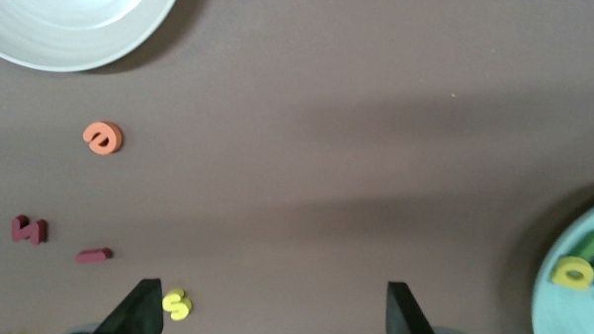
- Do you need to move left to be aligned with the cream-white plate at (43, 31)?
A: No
B: Yes
- B: Yes
- up or down, end-effector frame, gripper line to the green plate at (576, 332), how far
A: up 4 in
B: down 4 in
- B: down 4 in
- Is the green plate at (576, 332) positioned to the left or right of the gripper in this frame?
A: right
B: left
- A: right
